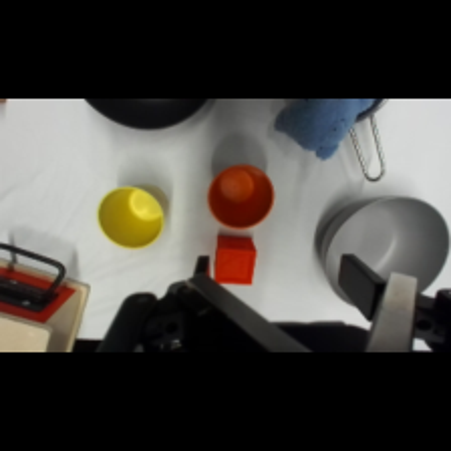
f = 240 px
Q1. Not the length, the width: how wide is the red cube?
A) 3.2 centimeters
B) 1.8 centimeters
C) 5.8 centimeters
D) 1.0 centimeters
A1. C) 5.8 centimeters

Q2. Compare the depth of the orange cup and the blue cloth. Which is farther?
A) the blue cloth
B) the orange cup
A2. B) the orange cup

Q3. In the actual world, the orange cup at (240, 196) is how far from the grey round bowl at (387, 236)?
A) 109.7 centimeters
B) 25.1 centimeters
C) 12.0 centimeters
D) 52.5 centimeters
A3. B) 25.1 centimeters

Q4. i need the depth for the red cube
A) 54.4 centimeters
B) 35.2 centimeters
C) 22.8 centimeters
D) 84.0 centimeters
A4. B) 35.2 centimeters

